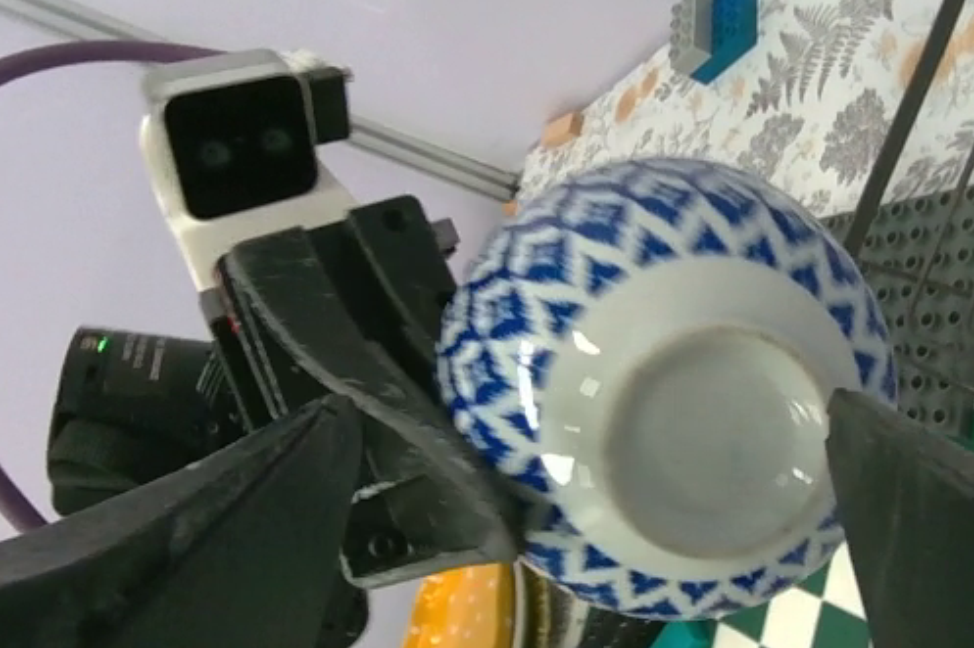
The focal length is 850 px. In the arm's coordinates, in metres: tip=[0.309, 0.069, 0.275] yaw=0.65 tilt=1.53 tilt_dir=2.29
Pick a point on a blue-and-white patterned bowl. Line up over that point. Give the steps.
Blue-and-white patterned bowl: at (665, 318)
Where the gripper would land: (743, 450)
Error right in the picture ≈ 0.004 m
Error up in the picture ≈ 0.021 m
Picture right, in the arm's axes = (cos(yaw), sin(yaw)) = (cos(0.65), sin(0.65)) = (0.796, 0.605)
Picture up, in the arm's axes = (-sin(yaw), cos(yaw)) = (-0.605, 0.796)
Move = error right × picture right + error up × picture up = 0.004 × (0.796, 0.605) + 0.021 × (-0.605, 0.796) = (-0.010, 0.019) m
New position = tip + move = (0.309, 0.069) + (-0.010, 0.019) = (0.299, 0.088) m
Distance to move = √((-0.010)² + 0.019²) = 0.021 m
Lined up already (within 0.02 m)? 0.021 ≥ 0.02, so no
